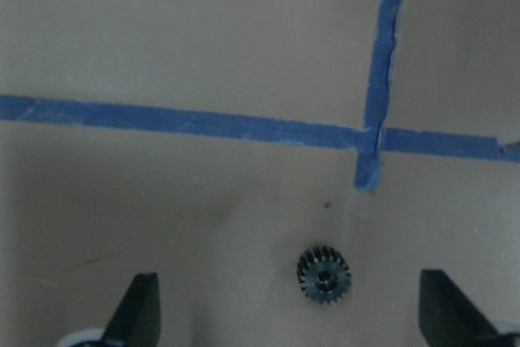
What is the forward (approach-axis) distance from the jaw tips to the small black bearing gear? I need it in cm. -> 2.0 centimeters.
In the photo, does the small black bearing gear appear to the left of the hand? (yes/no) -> No.
